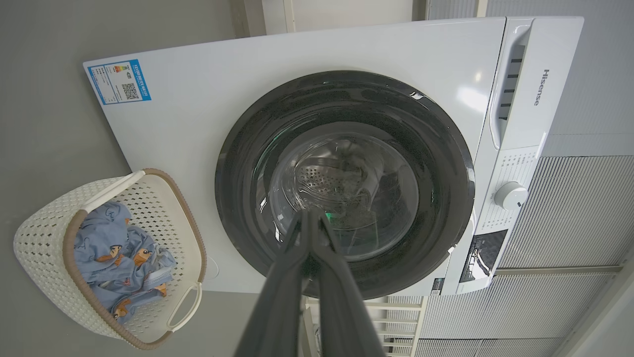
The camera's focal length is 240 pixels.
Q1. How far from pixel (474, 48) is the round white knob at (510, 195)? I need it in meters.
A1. 0.27 meters.

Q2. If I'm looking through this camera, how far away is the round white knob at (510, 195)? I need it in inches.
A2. 17 inches.

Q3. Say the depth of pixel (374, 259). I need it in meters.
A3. 0.51 meters.

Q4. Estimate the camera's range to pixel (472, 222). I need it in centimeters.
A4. 48 centimeters.

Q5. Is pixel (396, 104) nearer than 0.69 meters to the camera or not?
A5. Yes.

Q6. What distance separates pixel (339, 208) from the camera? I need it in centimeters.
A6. 53 centimeters.

